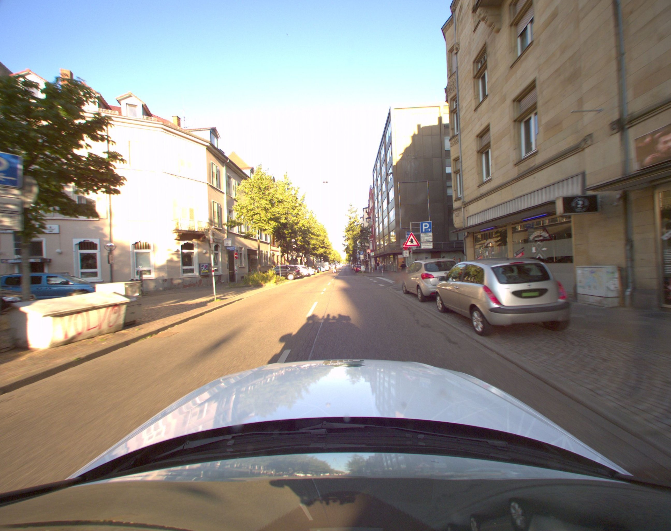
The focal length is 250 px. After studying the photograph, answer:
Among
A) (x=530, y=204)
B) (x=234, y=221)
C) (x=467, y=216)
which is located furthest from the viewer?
(x=234, y=221)

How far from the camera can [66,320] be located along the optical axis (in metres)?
4.98

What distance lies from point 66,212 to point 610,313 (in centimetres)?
1447

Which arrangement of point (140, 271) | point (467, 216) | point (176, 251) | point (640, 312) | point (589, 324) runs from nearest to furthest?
1. point (589, 324)
2. point (640, 312)
3. point (467, 216)
4. point (140, 271)
5. point (176, 251)

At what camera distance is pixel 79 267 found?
60.6 ft

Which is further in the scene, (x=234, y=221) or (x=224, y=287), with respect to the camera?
(x=234, y=221)

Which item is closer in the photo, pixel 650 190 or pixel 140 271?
pixel 650 190

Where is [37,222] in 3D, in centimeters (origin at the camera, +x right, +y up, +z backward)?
(-2110, 284, -1753)

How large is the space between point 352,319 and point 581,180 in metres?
7.76

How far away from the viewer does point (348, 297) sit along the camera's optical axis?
11.4 m

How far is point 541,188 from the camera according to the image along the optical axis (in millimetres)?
8800

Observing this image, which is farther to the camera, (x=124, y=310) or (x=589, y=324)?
(x=124, y=310)

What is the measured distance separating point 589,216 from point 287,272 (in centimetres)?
2595

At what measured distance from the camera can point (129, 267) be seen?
19462mm

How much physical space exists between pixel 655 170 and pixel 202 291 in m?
21.2

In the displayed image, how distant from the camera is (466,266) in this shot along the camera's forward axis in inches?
233

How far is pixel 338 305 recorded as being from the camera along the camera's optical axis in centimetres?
934

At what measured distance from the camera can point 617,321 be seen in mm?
5182

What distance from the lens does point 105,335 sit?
5.62m

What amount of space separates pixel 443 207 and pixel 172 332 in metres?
35.0

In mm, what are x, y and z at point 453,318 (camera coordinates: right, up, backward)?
(3032, -1423, -6730)

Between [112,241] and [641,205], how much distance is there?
1089 inches

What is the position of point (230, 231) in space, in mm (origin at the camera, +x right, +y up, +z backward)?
(-12141, 3516, -27826)
